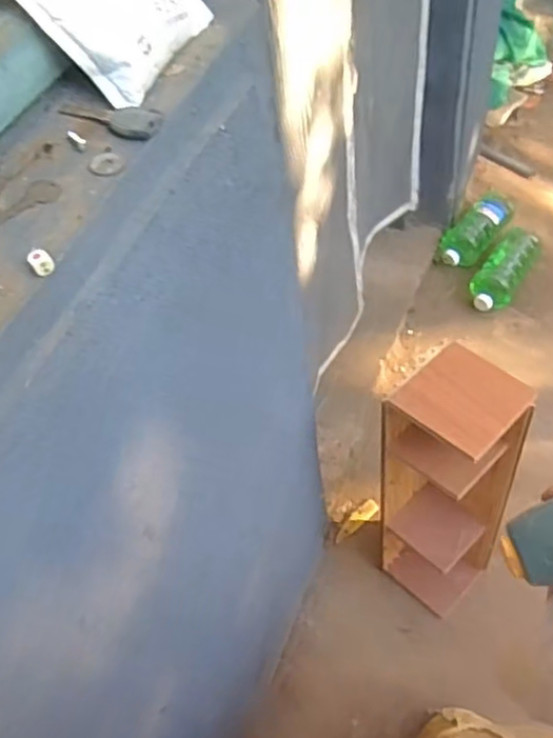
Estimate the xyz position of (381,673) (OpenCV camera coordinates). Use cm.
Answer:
(19.5, 56.1, 129.1)

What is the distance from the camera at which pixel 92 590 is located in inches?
23.69

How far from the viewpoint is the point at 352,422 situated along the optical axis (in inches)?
60.50

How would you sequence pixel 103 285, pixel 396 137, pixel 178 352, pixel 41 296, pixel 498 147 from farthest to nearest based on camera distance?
1. pixel 498 147
2. pixel 396 137
3. pixel 178 352
4. pixel 103 285
5. pixel 41 296

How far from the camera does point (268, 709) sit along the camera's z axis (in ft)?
4.082

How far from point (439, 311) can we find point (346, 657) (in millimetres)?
900

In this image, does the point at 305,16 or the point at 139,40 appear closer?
the point at 139,40

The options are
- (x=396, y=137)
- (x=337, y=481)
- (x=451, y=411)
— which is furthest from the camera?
(x=396, y=137)

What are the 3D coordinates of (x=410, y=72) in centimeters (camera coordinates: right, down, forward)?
(29.6, -65.3, 157.5)

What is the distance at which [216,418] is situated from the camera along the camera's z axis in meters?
0.745

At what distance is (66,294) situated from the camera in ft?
1.519

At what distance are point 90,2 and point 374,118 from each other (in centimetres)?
123.1

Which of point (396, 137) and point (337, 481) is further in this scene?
point (396, 137)

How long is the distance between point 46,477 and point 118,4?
0.335 meters

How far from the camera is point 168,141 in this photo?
0.528 meters

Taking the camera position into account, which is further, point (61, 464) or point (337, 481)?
point (337, 481)

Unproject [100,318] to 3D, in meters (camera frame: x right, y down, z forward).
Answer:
(-0.119, -0.034, 0.496)

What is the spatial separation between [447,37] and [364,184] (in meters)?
0.372

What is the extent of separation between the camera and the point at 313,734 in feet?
4.025

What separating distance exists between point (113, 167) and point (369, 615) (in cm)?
108.7

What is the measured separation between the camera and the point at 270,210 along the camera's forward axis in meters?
0.728

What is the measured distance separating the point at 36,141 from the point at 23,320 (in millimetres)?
155

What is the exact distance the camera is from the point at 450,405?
3.096ft
